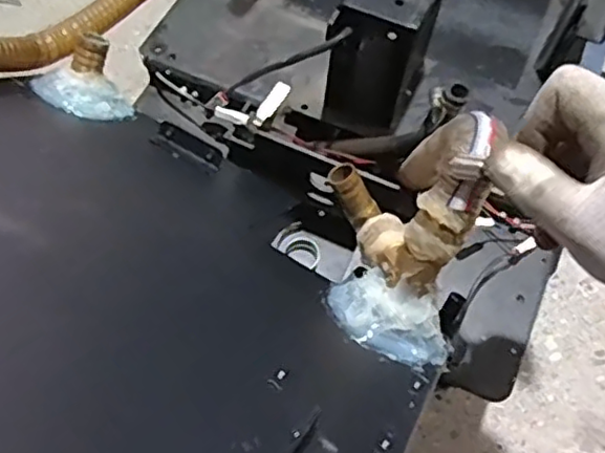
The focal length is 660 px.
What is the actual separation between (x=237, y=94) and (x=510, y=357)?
32.0 cm

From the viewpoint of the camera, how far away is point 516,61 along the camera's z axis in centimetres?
62.8

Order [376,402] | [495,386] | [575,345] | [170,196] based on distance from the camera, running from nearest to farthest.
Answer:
[376,402] < [170,196] < [495,386] < [575,345]

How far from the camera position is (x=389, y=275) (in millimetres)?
403

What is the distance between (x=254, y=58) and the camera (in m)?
0.613

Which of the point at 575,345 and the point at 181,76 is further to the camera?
the point at 575,345

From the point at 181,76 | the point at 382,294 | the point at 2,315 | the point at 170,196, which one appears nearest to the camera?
the point at 2,315

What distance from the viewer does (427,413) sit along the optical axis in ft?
2.066

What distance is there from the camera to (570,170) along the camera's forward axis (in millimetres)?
325

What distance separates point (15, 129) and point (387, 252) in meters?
0.269

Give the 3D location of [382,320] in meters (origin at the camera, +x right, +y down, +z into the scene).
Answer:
(0.046, 0.055, 0.387)

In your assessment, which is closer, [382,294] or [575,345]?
[382,294]

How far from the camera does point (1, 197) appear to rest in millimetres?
367

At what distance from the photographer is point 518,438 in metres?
0.625

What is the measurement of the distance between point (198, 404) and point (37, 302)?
91 millimetres

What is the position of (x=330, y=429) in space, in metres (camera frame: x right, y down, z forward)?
(0.013, 0.094, 0.304)

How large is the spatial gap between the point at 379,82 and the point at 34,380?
0.375 metres

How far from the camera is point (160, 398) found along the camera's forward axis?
280 mm

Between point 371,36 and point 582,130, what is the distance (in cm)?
23.4

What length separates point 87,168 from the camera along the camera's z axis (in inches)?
17.40

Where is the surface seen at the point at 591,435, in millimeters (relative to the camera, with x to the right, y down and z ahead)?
(272, 197, 632)

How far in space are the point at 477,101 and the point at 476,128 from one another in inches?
9.77

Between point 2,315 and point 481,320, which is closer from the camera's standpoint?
point 2,315
